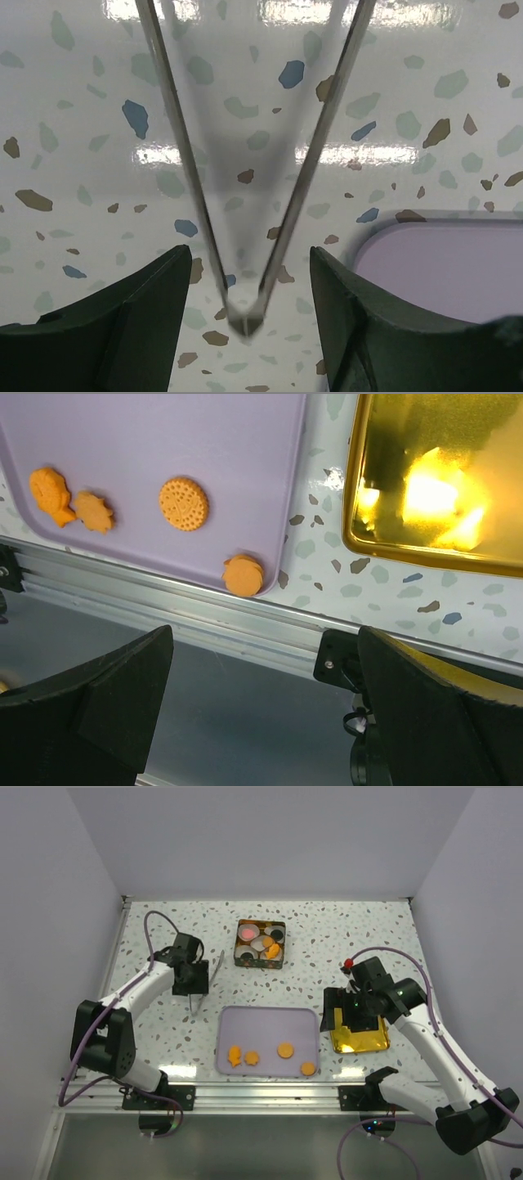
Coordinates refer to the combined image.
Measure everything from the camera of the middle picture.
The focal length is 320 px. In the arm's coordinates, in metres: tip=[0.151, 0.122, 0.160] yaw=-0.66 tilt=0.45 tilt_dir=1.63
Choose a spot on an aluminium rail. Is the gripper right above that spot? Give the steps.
Aluminium rail: pixel (204, 613)
Going straight down, the gripper lands at: (321, 526)
Error right in the image ≈ -0.125 m
Error up in the image ≈ -0.117 m
Image right, in the arm's axes = (cos(yaw), sin(yaw)) = (cos(-0.66), sin(-0.66)) = (0.790, -0.613)
Image up, in the arm's axes = (-sin(yaw), cos(yaw)) = (0.613, 0.790)
Move = error right × image right + error up × image up = -0.125 × (0.790, -0.613) + (-0.117) × (0.613, 0.790) = (-0.170, -0.016) m
New position = tip + move = (0.151, 0.122) + (-0.170, -0.016) = (-0.019, 0.106) m
Distance to move = √((-0.170)² + (-0.016)²) = 0.171 m
Lined up (within 0.02 m)? 0.171 ≥ 0.02, so no
